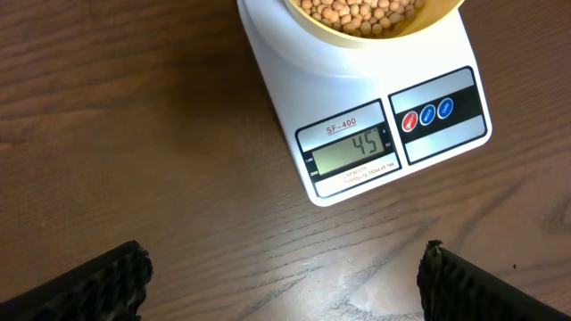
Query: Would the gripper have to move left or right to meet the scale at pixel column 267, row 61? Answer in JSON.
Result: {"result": "left"}
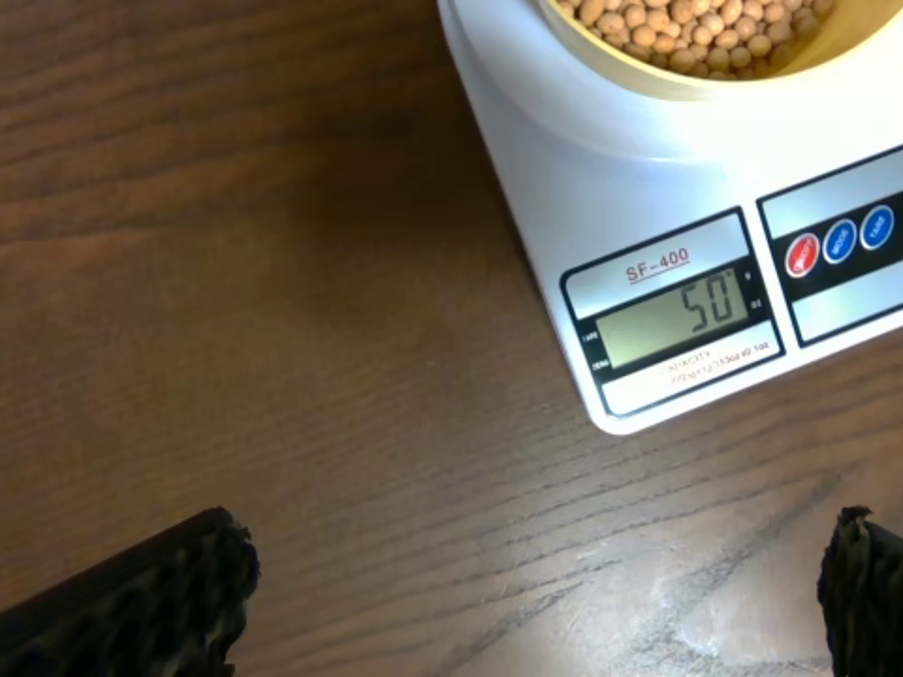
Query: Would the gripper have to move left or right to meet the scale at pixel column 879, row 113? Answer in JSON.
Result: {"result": "right"}
